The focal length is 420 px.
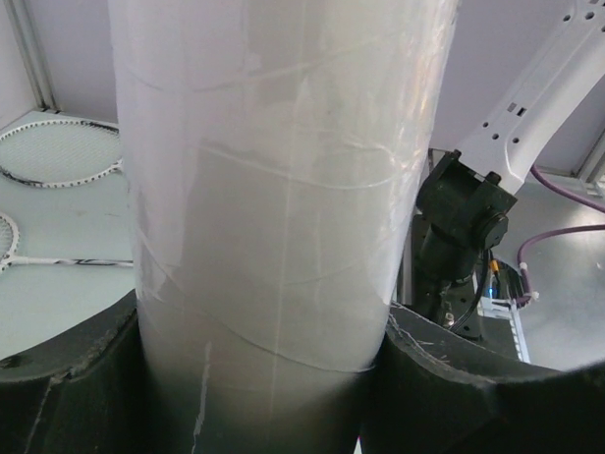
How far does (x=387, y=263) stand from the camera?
3.03 inches

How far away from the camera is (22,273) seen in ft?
1.536

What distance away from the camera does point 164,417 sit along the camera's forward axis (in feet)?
0.292

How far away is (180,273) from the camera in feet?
0.226

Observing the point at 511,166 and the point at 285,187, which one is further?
the point at 511,166

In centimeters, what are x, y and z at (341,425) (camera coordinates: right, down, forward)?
(0.8, 4.3, 9.1)

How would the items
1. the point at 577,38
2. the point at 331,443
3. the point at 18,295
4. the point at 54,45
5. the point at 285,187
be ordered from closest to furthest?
the point at 285,187, the point at 331,443, the point at 577,38, the point at 18,295, the point at 54,45

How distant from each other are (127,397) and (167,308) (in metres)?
0.026

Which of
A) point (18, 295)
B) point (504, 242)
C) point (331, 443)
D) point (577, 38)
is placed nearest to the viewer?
point (331, 443)

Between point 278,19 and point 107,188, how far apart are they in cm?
62.9

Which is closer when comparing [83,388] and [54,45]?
[83,388]

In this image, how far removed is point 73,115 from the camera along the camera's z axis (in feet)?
2.788

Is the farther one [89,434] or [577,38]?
[577,38]

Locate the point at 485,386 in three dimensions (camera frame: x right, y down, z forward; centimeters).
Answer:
(2.2, 1.9, 5.2)

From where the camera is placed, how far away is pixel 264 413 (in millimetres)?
80

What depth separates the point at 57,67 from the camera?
2.602 ft

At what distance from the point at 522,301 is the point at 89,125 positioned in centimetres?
73.9

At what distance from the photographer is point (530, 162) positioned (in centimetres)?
42.1

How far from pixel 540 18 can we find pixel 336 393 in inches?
28.39

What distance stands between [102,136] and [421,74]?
2.520 feet

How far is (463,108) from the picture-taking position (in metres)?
0.726

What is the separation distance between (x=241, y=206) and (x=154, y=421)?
6.3cm

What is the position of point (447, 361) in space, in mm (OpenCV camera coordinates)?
(25, 23, 74)
